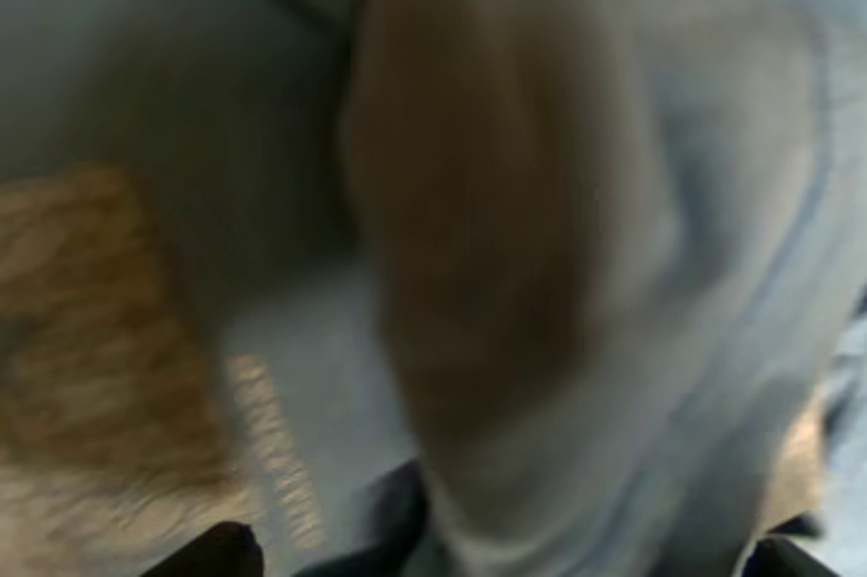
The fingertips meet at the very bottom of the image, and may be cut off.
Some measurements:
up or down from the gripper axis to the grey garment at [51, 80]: up
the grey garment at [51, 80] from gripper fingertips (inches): 3.2
